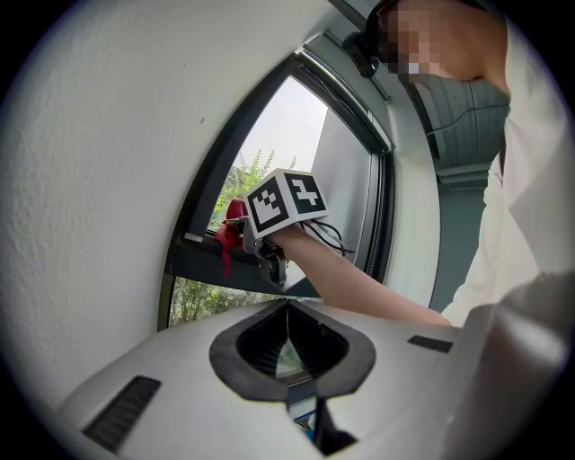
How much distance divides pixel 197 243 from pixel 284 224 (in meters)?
0.181

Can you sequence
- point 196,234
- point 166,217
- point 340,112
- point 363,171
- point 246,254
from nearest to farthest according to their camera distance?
point 166,217
point 196,234
point 246,254
point 340,112
point 363,171

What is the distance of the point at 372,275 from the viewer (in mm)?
551

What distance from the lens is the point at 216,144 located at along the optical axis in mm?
209

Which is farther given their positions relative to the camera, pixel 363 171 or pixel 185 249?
pixel 363 171

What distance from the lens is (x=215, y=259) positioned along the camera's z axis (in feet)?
0.803

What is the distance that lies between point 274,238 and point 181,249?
17.9 centimetres

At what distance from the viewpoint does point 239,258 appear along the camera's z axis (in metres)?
0.268

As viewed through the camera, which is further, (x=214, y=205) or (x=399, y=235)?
(x=399, y=235)

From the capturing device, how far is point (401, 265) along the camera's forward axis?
0.496m

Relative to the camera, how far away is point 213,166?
0.223 metres

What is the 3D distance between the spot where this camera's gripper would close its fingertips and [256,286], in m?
0.207

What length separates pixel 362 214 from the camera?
0.658 meters

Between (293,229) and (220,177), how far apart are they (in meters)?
0.178

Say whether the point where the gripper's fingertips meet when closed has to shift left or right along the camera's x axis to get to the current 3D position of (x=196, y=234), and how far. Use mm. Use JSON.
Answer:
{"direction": "left", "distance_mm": 165}

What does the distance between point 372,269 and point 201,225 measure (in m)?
0.665

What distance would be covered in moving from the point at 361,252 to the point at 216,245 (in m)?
0.627

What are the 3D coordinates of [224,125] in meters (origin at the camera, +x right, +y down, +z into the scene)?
(-0.108, -0.189, 0.191)

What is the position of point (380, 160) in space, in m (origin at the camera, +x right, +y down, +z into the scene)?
(0.566, -0.428, 0.656)

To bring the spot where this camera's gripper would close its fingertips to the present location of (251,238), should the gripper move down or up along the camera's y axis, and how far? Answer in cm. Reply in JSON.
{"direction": "up", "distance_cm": 4.4}

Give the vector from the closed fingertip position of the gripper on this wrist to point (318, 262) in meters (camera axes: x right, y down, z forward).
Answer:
(0.033, -0.015, 0.053)

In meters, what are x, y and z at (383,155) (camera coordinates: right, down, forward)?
(0.589, -0.460, 0.650)

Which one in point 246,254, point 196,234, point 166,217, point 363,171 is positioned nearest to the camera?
point 166,217

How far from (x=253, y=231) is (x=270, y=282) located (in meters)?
0.091

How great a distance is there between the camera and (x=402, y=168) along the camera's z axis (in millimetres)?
595

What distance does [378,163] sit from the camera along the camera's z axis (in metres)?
0.657

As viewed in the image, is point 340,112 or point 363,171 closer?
point 340,112
